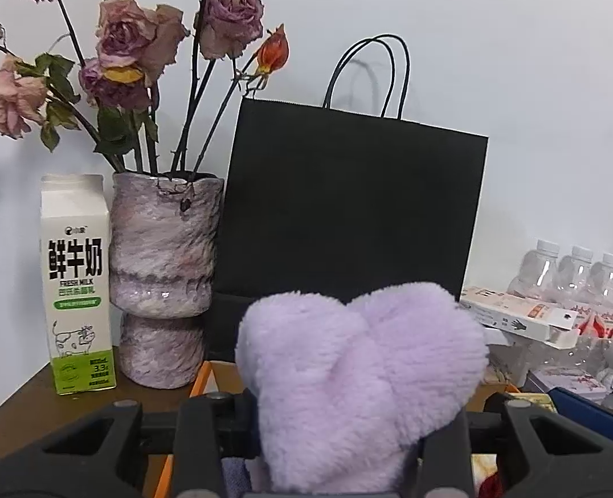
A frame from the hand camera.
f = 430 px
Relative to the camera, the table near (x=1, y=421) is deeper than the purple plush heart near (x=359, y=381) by 240 millimeters.
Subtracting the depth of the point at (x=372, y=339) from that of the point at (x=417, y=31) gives 390 millimeters.
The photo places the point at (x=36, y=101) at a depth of 307 millimeters.
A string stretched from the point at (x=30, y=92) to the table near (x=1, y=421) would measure 314 millimeters.
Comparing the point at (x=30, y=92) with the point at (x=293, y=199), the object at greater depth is the point at (x=293, y=199).
